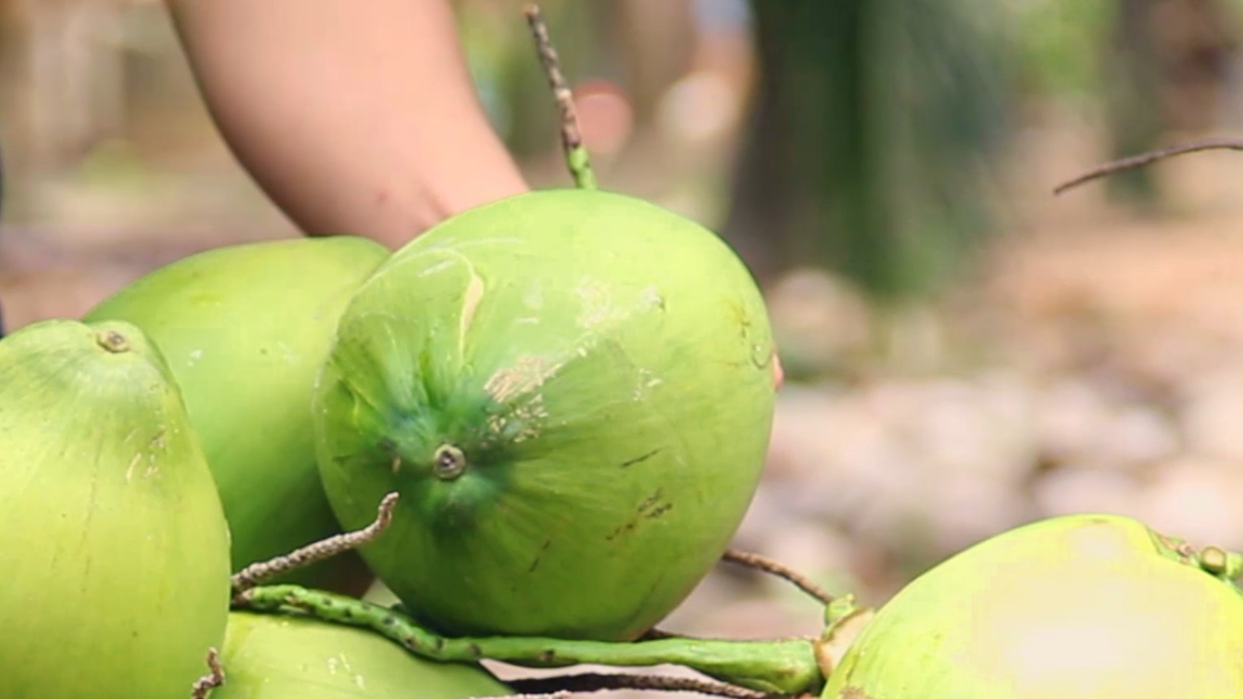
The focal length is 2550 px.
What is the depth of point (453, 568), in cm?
99.4
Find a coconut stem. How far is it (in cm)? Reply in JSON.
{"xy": [557, 654], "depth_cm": 100.5}
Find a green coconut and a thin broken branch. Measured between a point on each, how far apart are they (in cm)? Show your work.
Green coconut: pixel (549, 413), depth ≈ 96.5 cm
Thin broken branch: pixel (316, 550), depth ≈ 96.5 cm
Offset in the image plane ≈ 10.3 cm
Depth offset = 96.5 - 96.5 = 0.0 cm
Distance = sqrt(offset in the image plane^2 + depth offset^2) = sqrt(10.3^2 + 0.0^2) = 10.3 cm
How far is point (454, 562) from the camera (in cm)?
99.2
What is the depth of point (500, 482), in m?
0.971
